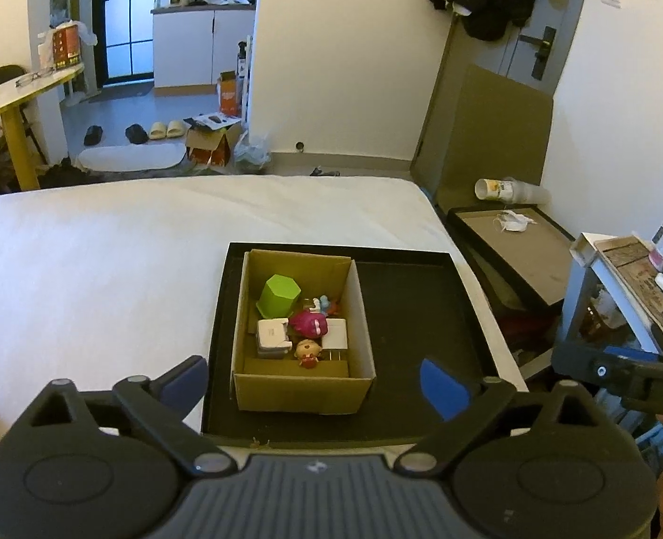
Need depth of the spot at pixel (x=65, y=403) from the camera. About 6.7 centimeters.
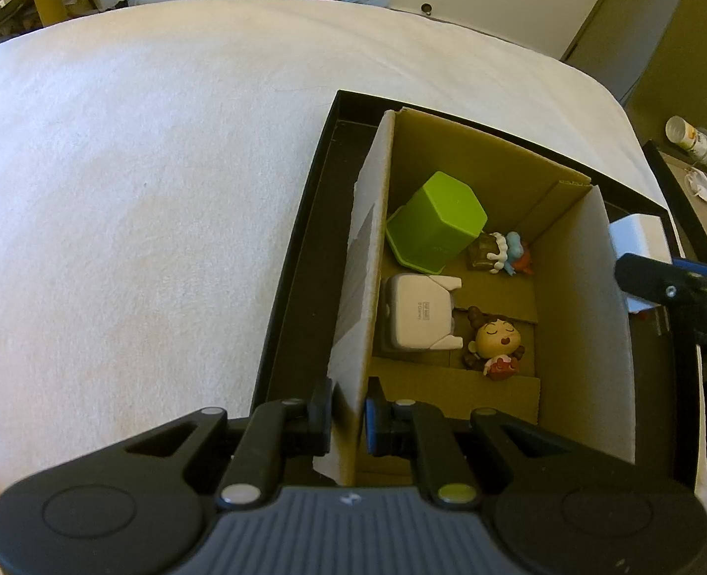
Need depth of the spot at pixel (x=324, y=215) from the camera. About 28.1 centimeters.
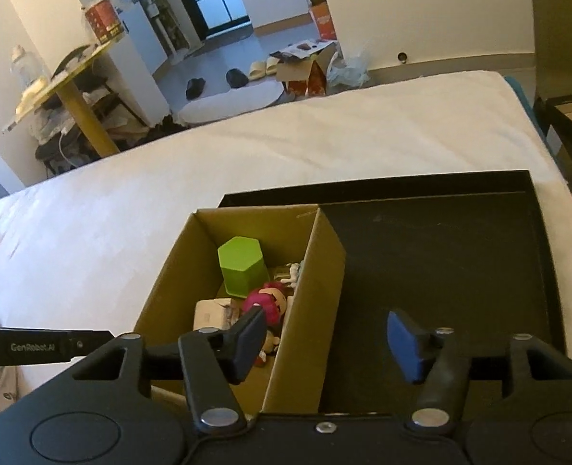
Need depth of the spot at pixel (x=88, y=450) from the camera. About 4.5 centimeters.
